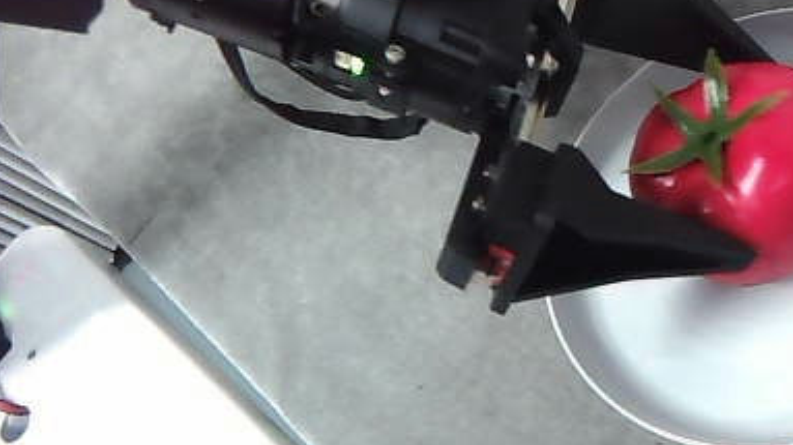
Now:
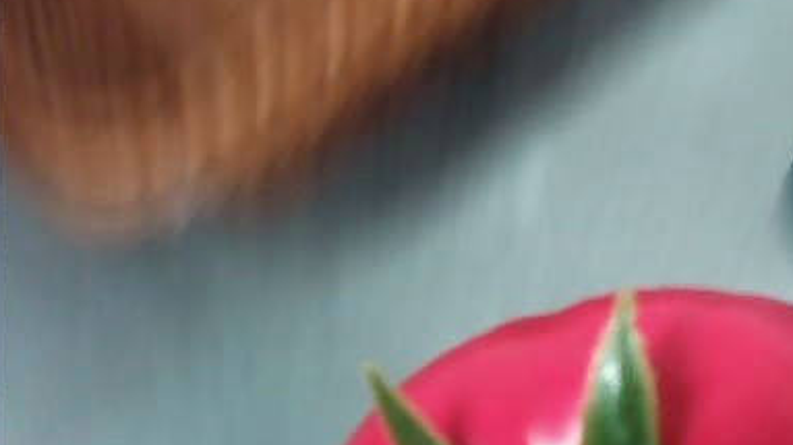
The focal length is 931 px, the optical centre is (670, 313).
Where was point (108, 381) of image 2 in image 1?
hidden
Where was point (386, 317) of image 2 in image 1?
hidden
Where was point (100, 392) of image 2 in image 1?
hidden
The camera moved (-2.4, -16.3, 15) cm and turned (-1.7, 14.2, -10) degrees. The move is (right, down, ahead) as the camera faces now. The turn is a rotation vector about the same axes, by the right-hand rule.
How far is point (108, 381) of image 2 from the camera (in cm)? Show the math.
In image 1: hidden, so can't triangulate
Depth ≈ 26.2 cm
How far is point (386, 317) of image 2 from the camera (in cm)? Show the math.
In image 1: hidden, so can't triangulate
Depth ≈ 26.6 cm
